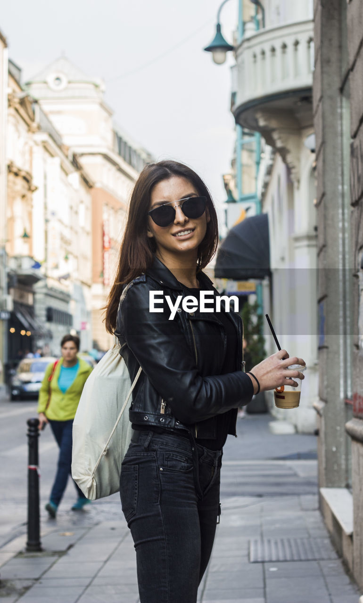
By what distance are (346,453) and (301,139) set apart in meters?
9.32

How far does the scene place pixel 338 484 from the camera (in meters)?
7.16

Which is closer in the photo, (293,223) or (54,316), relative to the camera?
(293,223)

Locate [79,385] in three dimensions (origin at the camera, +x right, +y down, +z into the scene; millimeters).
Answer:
(-1039, 852, 9086)

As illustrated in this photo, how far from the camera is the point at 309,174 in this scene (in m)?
15.2

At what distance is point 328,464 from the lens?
7.16 meters

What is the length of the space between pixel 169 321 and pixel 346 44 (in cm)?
501

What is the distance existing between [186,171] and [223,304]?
1.42 ft

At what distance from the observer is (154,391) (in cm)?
260

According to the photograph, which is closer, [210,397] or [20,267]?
[210,397]

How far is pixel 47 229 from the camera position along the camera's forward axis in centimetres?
6056

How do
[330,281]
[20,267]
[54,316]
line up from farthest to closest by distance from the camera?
[54,316] → [20,267] → [330,281]

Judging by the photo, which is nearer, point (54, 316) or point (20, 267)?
point (20, 267)

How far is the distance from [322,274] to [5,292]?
130 feet

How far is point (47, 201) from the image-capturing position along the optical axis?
6059 centimetres

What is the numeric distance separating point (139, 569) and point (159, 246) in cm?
98

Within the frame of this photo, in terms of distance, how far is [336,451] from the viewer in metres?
7.16

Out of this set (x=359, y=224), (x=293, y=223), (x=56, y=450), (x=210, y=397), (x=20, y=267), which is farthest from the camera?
(x=20, y=267)

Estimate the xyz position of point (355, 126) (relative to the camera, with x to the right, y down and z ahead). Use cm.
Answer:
(95, -95, 485)

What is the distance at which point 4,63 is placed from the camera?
45344 millimetres

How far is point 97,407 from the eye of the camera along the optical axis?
8.96 ft

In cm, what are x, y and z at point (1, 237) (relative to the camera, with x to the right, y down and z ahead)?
(-911, -323, 4509)

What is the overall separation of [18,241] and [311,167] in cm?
3778
